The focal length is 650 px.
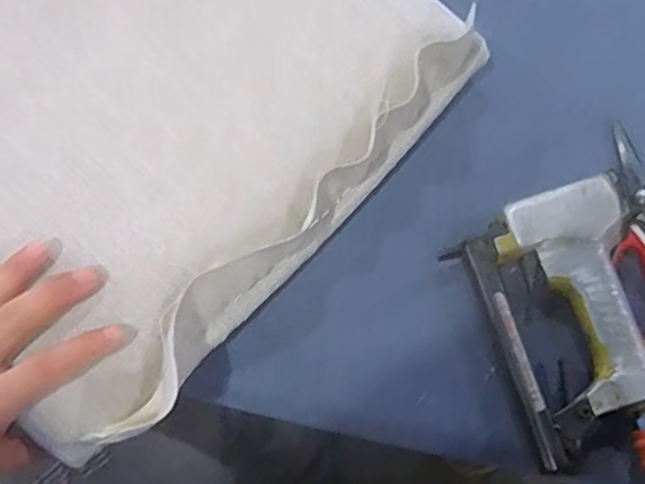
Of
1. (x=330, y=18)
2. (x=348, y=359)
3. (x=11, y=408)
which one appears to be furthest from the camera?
(x=330, y=18)

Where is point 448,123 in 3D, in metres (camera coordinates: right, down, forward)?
(0.104, -0.092, 0.553)

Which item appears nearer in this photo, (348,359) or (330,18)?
(348,359)

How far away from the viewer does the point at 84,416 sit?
421mm

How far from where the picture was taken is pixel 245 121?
49.2 cm

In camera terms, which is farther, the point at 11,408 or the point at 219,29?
the point at 219,29

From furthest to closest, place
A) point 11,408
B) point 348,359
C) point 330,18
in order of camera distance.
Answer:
1. point 330,18
2. point 348,359
3. point 11,408

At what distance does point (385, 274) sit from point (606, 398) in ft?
0.595

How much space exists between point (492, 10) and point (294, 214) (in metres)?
0.275

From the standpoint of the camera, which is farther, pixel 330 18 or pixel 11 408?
pixel 330 18

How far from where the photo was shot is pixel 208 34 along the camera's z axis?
524mm

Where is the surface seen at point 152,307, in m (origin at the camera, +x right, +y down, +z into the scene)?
(-0.113, 0.047, 0.439)

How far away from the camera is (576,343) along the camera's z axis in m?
0.462

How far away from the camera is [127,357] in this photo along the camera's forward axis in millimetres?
430

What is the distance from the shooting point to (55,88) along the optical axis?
0.503 m

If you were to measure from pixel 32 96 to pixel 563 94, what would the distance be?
0.412 metres

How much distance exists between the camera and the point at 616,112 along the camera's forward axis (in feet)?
1.806

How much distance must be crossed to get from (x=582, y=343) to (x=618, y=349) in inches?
1.24

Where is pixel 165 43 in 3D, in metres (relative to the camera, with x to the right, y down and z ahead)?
(-0.115, -0.141, 0.524)

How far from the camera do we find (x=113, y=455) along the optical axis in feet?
1.743

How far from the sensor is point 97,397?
424 millimetres

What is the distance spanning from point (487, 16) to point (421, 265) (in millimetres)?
244

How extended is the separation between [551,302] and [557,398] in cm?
7.5
